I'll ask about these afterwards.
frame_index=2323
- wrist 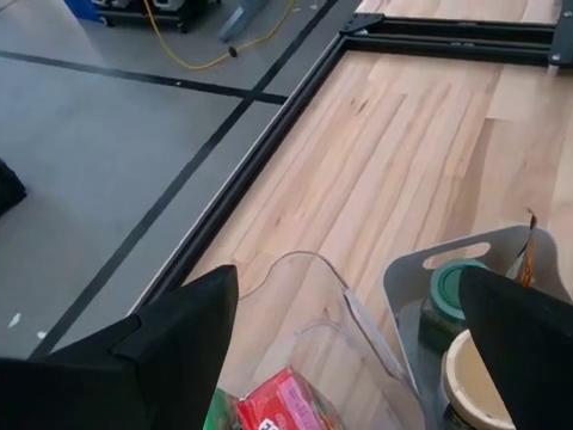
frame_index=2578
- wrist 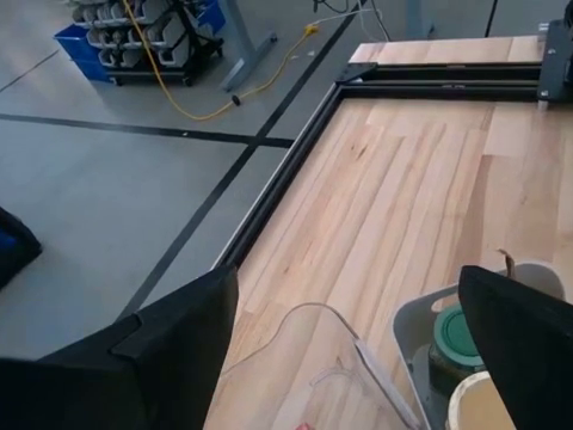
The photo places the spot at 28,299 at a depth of 1922 millimetres.
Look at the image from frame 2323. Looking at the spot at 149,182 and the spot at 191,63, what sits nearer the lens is the spot at 149,182.
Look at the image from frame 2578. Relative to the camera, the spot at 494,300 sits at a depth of 85 millimetres.
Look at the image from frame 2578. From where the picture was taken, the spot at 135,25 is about 2670 millimetres away.
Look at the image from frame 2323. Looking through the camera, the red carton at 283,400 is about 223 millimetres away.
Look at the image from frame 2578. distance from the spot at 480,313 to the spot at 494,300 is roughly 8 millimetres
